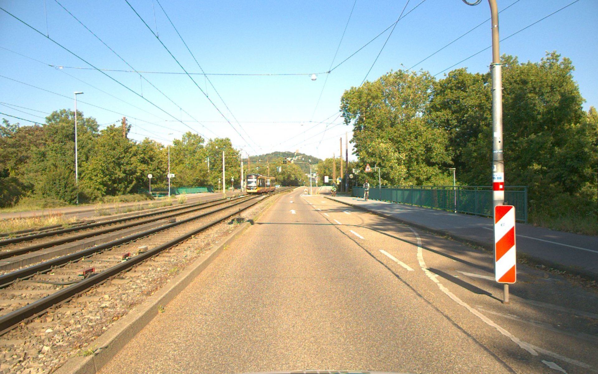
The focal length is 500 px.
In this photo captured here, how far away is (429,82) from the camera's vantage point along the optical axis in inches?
2782

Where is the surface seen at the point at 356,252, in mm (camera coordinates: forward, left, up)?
(11985, -1250, -1564)

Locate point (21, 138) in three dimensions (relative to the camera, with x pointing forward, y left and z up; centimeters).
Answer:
(6704, 3766, 576)

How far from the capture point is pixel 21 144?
66617 millimetres

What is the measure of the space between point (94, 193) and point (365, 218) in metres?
28.1

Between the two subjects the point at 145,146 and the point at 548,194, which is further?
the point at 145,146

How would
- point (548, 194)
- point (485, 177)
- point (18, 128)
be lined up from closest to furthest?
1. point (548, 194)
2. point (485, 177)
3. point (18, 128)

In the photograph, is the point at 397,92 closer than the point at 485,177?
No

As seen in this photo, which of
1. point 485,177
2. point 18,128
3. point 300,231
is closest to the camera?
point 300,231

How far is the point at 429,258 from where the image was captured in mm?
11101

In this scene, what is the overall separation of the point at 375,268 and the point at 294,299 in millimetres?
3037

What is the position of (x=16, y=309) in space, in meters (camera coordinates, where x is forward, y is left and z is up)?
(6.45, 3.69, -1.53)

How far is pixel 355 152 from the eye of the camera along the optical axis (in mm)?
69981

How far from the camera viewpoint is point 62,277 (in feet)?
28.9

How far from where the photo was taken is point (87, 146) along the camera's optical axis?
191 ft

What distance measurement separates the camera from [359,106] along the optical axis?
74.9 meters

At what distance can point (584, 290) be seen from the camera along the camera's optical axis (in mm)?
7989

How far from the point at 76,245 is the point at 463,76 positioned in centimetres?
6589

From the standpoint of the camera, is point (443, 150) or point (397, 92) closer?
point (443, 150)

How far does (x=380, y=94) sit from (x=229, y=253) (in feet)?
205

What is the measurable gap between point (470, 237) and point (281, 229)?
690cm

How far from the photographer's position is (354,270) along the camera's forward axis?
9514 millimetres

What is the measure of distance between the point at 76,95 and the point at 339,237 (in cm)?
3191
